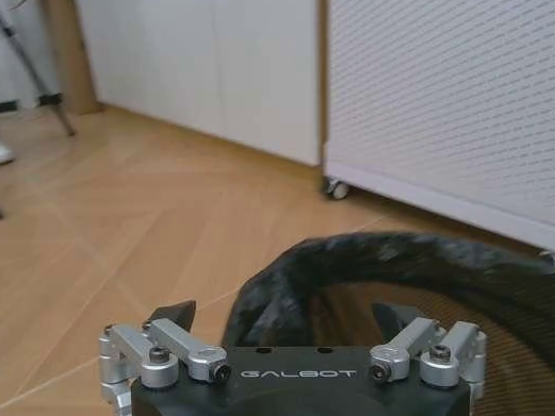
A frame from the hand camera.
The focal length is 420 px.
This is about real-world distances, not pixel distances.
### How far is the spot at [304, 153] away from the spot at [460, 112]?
about 16.4 in

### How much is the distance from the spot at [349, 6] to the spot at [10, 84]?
about 93.8 in

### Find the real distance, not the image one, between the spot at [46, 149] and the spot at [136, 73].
about 18.5 in

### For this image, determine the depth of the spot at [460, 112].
about 28.8 in

